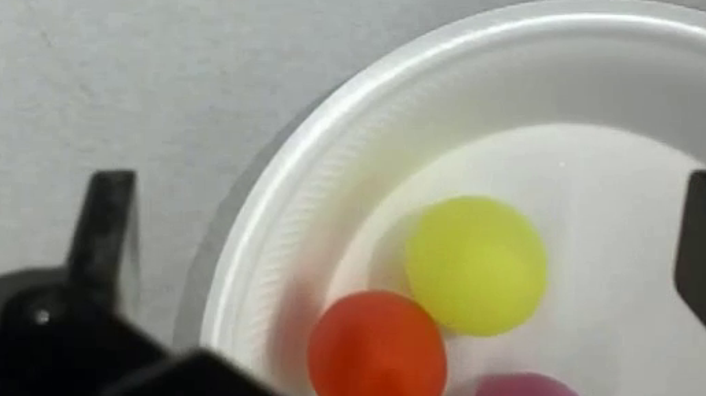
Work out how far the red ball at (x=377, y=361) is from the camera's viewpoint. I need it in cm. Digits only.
27

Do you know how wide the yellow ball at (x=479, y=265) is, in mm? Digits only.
39

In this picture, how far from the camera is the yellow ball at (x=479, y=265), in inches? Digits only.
11

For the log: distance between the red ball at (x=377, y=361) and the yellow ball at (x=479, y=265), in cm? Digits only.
4

